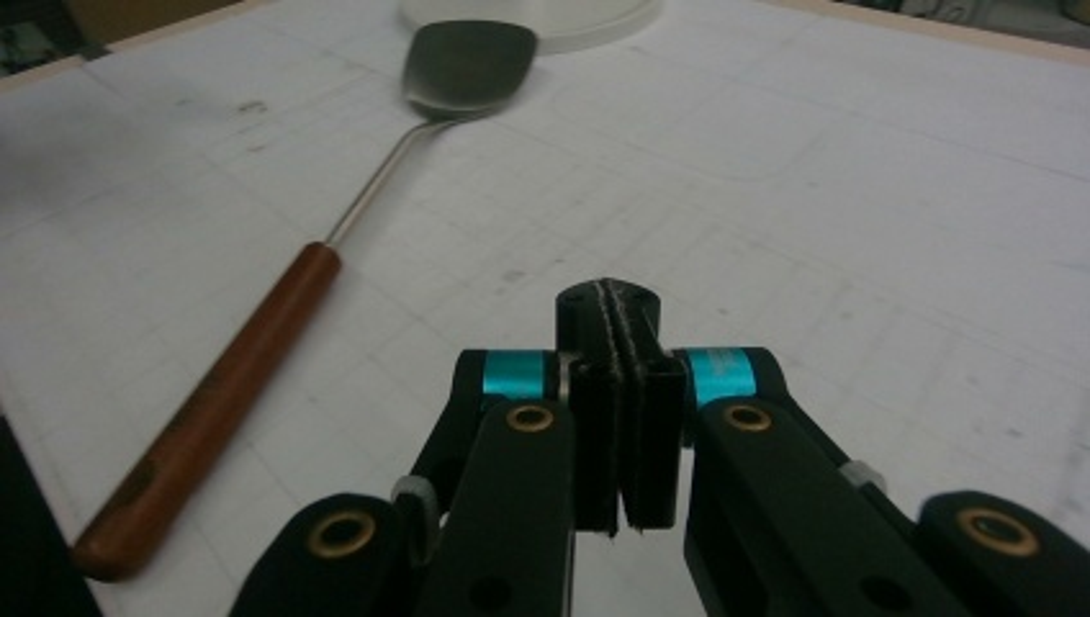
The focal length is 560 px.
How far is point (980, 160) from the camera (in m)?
0.268
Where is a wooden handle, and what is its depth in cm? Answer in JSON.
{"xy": [122, 536], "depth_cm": 15.3}
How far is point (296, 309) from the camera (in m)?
0.208
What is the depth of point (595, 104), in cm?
32.9
